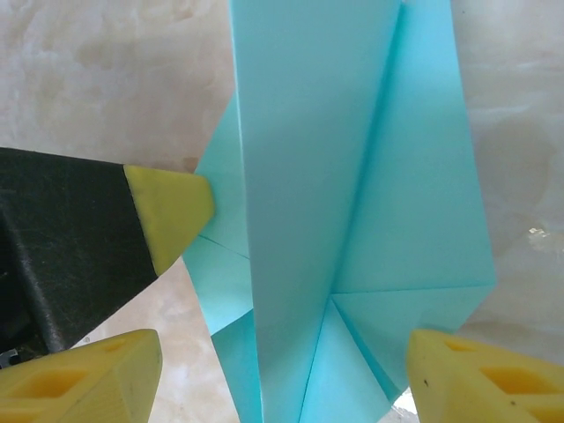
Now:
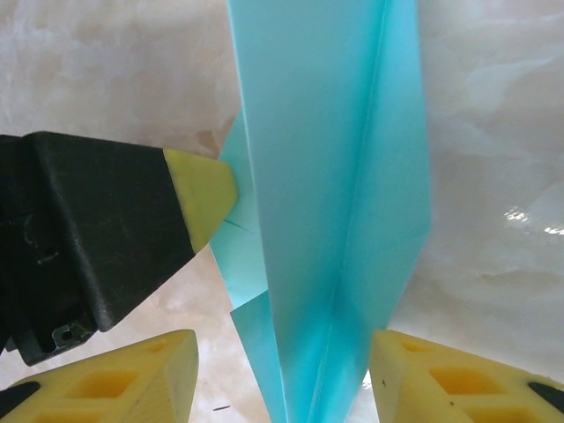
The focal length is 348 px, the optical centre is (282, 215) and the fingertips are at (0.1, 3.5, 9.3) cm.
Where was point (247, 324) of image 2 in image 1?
[227, 345]
